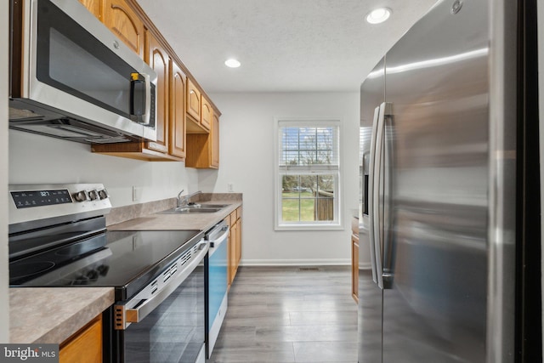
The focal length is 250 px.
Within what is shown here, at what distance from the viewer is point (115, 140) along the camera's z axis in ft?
4.56

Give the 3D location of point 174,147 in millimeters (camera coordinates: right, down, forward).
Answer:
(-731, -255, 1885)

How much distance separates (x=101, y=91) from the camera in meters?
1.00

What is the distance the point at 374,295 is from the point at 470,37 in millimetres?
1110

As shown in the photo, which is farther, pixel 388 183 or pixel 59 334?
pixel 388 183

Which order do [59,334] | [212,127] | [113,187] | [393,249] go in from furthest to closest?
[212,127], [113,187], [393,249], [59,334]

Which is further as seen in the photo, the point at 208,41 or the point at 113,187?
the point at 208,41

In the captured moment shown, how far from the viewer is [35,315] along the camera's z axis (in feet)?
1.81

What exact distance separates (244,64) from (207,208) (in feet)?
5.25

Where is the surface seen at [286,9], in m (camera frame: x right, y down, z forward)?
(0.11, -1.25, 1.83)

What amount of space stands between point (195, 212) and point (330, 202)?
6.35 ft

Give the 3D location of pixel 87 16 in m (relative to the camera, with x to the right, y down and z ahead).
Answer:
(-0.68, -0.60, 0.92)

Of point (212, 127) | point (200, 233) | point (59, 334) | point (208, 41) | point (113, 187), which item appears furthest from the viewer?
point (212, 127)

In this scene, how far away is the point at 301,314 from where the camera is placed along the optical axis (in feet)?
7.29

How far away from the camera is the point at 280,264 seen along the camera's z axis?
3514 mm

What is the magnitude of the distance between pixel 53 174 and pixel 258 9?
5.50ft

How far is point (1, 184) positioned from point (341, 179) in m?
3.43

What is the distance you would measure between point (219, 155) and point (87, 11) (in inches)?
104

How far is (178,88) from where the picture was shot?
78.2 inches

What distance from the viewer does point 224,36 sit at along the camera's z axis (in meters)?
2.18

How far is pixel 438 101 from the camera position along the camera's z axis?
0.75 meters

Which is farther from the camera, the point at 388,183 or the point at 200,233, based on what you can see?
the point at 200,233

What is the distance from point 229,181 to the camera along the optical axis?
355cm
